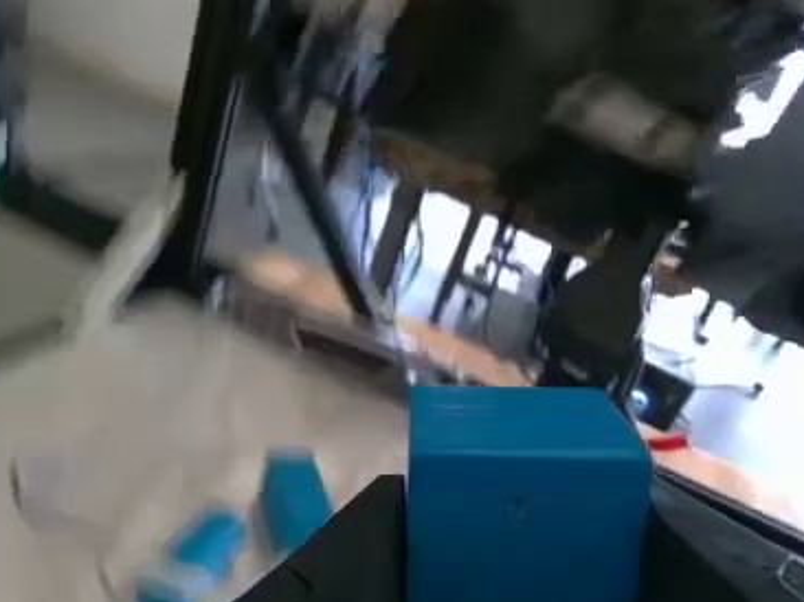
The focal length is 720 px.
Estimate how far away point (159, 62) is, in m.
3.79
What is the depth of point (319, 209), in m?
0.58
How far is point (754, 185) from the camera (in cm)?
18.3
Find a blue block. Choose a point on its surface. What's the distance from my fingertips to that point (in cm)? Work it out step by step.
Where the fingertips would meet: at (529, 511), depth: about 10.9 cm
Blue block: at (530, 453), depth: about 8.4 cm
Ahead = object depth - fingertip depth = 8.4 - 10.9 = -2.5 cm
Right of the fingertips: about -0.2 cm
Down from the fingertips: about -1.1 cm
Total distance = sqrt(ahead^2 + right^2 + down^2) = sqrt((-2.5)^2 + (-0.2)^2 + (-1.1)^2) = 2.7 cm
